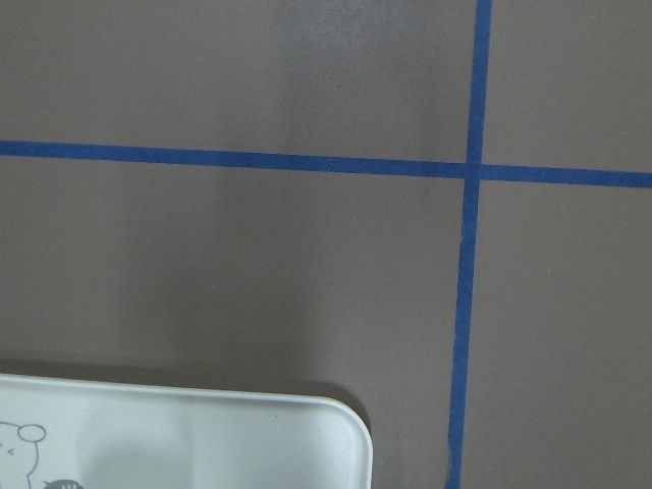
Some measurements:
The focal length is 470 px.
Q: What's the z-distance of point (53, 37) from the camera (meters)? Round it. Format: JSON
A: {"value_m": 0.31}
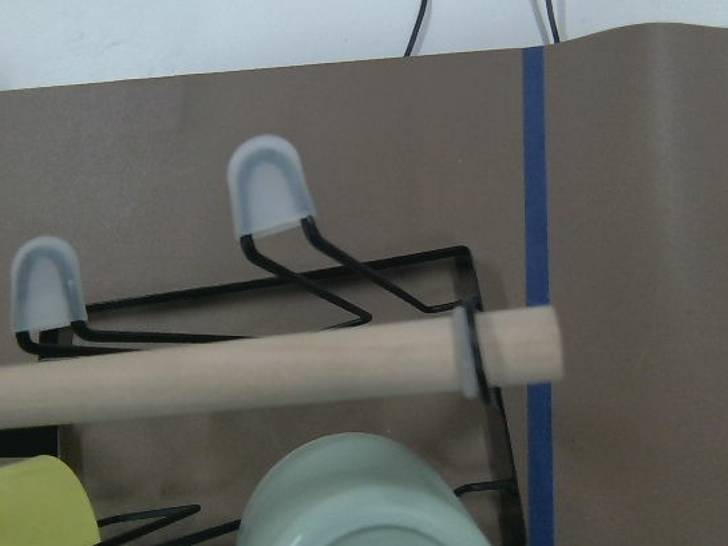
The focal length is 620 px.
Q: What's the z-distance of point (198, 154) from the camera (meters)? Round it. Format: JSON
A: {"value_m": 0.35}
